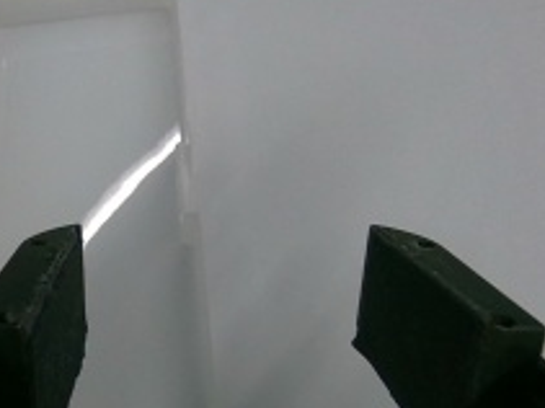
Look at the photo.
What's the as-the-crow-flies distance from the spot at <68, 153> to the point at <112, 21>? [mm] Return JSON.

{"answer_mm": 57}

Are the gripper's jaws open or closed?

The jaws are open, with a wide gap between them.

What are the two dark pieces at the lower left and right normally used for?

They are gripper jaws, used for grasping and holding objects.

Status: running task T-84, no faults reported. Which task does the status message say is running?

Task T-84

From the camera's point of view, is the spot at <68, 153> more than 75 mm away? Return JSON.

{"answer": true}

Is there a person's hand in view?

No, there is no hand in view.

